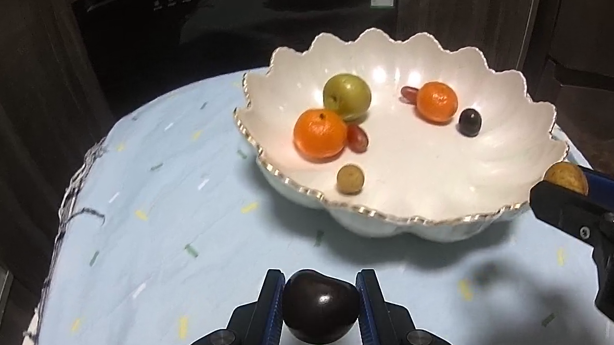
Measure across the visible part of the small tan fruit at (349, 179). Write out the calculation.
Real size ≈ 2.4 cm
Edge pixels: (349, 195), (351, 163)
Apparent size = √((351 - 349)² + (195 - 163)²) = 32 px
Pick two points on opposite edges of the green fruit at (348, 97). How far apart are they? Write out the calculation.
Real size ≈ 4.8 cm
Edge pixels: (326, 82), (368, 110)
Apparent size = √((368 - 326)² + (110 - 82)²) = 50 px
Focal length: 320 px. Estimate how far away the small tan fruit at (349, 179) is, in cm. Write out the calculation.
Distance from the camera = focal length × real size / apparent size = 320 × 2.4 / 32 = 24.0 cm
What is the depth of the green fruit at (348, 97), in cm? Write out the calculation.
Distance from the camera = focal length × real size / apparent size = 320 × 4.8 / 50 = 30.7 cm
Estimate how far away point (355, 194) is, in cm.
25.1
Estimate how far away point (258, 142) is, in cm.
23.6
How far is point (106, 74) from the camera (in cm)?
49.7
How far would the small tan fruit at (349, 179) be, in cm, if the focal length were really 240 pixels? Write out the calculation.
Distance from the camera = focal length × real size / apparent size = 240 × 2.4 / 32 = 18.0 cm
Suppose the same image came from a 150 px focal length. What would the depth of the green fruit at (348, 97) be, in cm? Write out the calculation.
Distance from the camera = focal length × real size / apparent size = 150 × 4.8 / 50 = 14.4 cm
